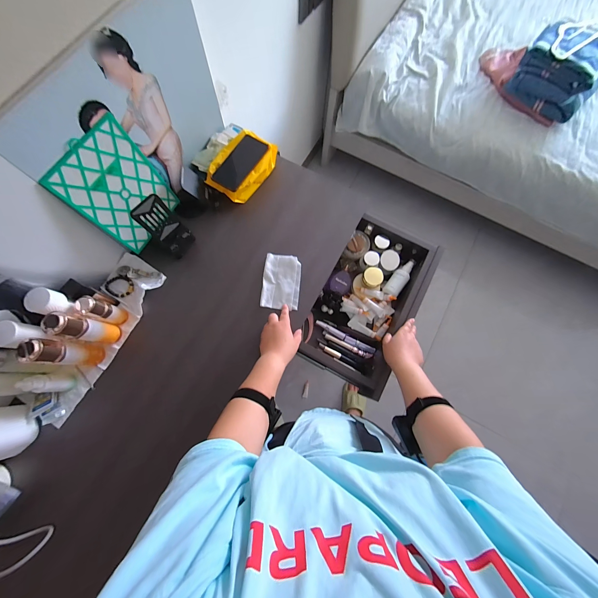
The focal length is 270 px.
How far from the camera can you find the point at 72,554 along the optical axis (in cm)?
50.4

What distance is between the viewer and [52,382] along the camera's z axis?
0.533 m

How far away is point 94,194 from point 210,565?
0.593 m

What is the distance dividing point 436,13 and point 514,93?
0.641 meters

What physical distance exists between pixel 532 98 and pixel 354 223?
1.145m

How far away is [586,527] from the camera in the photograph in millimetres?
1477

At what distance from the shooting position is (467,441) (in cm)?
38.7

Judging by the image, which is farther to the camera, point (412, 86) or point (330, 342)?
point (412, 86)

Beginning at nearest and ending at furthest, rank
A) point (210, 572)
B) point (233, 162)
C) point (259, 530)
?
point (210, 572), point (259, 530), point (233, 162)

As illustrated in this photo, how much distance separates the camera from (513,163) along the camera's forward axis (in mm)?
1137

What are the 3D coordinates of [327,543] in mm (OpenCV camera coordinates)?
(24, 202, 220)

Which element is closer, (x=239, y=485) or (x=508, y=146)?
(x=239, y=485)

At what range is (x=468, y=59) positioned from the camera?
126.7cm

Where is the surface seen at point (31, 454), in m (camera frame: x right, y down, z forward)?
(-0.552, 0.321, 0.549)

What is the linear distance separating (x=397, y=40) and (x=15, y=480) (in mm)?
1963

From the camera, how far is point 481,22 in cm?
136.0

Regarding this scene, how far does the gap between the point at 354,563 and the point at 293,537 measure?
0.172ft

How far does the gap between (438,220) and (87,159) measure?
64.93 inches

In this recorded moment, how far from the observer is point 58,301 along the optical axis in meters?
0.497

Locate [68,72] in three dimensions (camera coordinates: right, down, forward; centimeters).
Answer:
(-34.5, -33.9, 39.8)

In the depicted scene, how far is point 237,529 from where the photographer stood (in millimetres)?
227

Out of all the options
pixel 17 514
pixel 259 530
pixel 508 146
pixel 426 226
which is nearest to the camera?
pixel 259 530

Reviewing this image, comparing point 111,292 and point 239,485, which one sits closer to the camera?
point 239,485
